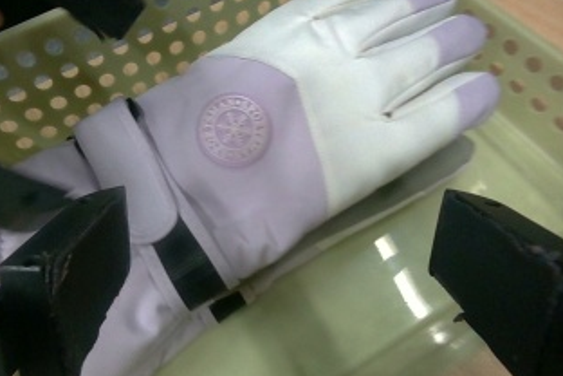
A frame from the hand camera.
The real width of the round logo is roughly 2.9 centimetres.
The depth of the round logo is 16.0 centimetres.
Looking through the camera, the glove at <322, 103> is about 16.3 centimetres away.
